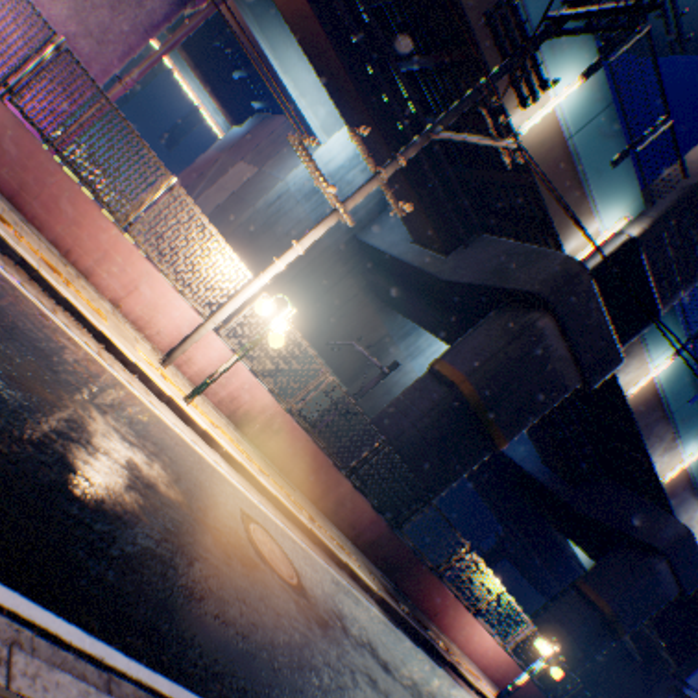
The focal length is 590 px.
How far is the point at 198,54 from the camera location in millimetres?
29158

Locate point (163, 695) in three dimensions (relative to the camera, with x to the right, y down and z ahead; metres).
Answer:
(-1.16, 2.17, 3.45)

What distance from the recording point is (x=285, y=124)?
26871 millimetres

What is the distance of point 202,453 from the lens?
894 centimetres

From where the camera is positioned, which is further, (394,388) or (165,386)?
(394,388)

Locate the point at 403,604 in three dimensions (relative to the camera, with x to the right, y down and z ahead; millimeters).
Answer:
(1271, 6429, 14813)

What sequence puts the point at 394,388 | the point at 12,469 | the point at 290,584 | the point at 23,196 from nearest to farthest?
the point at 12,469 < the point at 290,584 < the point at 23,196 < the point at 394,388

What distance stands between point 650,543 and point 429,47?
19.9 meters

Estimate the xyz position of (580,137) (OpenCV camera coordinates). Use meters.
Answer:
(5.52, -5.14, 15.83)

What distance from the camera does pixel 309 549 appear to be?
35.4ft

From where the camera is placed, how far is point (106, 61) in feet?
32.8

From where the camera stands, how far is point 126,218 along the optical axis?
373 inches

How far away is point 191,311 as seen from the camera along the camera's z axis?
34.8 ft

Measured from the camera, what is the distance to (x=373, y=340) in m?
26.4

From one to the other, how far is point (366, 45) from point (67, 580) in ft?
52.1

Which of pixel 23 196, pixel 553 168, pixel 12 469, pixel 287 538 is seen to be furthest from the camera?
pixel 553 168

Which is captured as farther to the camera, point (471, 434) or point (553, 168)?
point (471, 434)

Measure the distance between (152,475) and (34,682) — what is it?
3976 mm

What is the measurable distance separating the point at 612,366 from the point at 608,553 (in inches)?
427

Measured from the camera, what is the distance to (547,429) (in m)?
25.1

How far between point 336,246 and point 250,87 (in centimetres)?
1223

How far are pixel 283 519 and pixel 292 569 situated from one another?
6.75ft

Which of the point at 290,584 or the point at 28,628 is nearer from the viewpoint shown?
the point at 28,628
